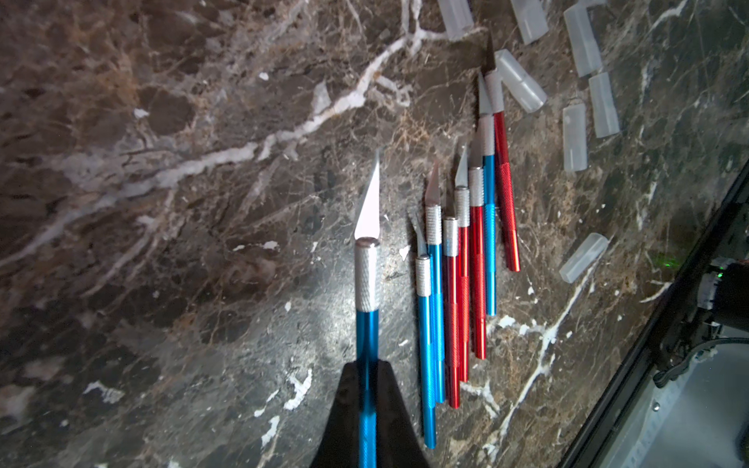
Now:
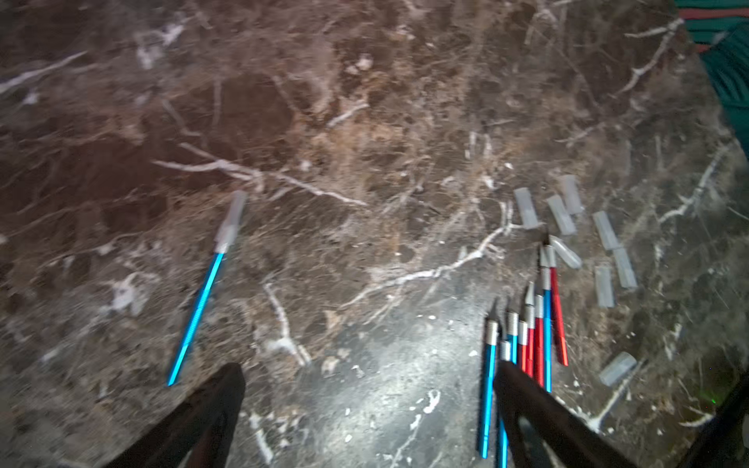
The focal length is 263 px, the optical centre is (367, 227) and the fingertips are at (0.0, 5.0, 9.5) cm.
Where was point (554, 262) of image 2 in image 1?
[502, 104]
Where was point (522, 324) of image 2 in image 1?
[449, 222]
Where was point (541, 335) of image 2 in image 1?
[480, 233]
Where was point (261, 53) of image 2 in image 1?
out of view
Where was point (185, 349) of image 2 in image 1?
out of view
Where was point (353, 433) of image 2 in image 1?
out of view
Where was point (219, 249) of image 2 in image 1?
out of view
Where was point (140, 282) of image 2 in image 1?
out of view
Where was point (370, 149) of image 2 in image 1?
out of view
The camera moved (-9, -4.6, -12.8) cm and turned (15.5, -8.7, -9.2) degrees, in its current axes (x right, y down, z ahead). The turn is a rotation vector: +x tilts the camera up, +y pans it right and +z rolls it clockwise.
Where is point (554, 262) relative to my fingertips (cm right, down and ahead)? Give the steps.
Match in image 1: (502, 104)
Lens distortion: small, but non-square pixels can throw off triangulation
Depth by eye ~ 27.5 cm
Right of the camera ~ 19.7 cm
Down from the camera ~ 3.4 cm
From the fingertips = (right, down, depth) - fingertips = (19.7, 3.4, 27.5) - (0.0, 5.0, 9.5) = (19.7, -1.6, 18.0) cm
Would the fingertips close on that exact spot? no
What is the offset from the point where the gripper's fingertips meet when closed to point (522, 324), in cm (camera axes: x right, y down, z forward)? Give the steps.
Match in image 1: (449, 222)
Lens distortion: small
Without the rotation = (449, 222) rotated by (-15.5, 8.7, 9.2) degrees = (494, 315)
Disparity in x = 494 - 522 = -28 px
Pixels from centre = 494 - 367 = 127 px
Depth = (focal length * move right - pixels from centre * move ahead) / disparity = (263 * (-9) - 127 * (-12.8)) / (-28) = (-2367 - (-1625.6)) / (-28) = -741.4 / (-28) = 26.5 cm
Right of the camera ~ 15.7 cm
Down from the camera ~ 9.2 cm
From the fingertips = (right, down, depth) - fingertips = (15.7, 9.2, 26.5) - (0.0, 5.0, 9.5) = (15.7, 4.2, 17.0) cm
Would the fingertips close on that exact spot? no
